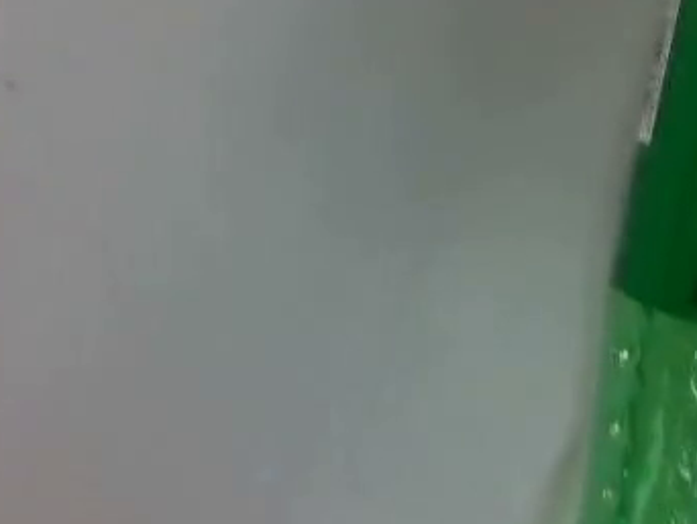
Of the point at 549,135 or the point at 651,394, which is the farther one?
the point at 549,135

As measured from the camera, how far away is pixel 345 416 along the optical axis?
25.8cm

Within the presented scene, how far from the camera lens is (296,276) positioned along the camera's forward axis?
25.5 cm

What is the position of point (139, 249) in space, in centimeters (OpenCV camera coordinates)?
(-4.3, -0.2, 26.0)

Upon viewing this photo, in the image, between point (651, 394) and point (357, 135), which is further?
point (357, 135)

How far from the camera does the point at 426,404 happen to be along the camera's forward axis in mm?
255

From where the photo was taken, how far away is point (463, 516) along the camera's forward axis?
257 mm

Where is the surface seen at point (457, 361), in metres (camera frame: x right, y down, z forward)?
(0.022, 0.020, 0.252)

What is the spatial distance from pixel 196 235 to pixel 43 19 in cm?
5.2

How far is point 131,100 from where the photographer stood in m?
0.256

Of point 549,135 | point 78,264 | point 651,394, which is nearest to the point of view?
point 651,394

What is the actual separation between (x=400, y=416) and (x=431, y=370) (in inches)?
0.47

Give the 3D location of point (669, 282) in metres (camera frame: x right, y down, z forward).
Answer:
(0.053, 0.003, 0.201)

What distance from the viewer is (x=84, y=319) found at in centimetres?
26.4

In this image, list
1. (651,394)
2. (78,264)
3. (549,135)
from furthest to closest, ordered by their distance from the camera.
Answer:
(78,264)
(549,135)
(651,394)

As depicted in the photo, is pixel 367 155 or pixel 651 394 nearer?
pixel 651 394

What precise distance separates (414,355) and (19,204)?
0.087 meters

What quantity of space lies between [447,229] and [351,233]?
0.019 meters

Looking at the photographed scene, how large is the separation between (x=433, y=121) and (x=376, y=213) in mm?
22

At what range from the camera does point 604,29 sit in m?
0.238

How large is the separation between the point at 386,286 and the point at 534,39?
57mm

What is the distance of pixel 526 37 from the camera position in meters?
0.241

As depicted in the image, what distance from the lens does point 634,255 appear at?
0.688ft
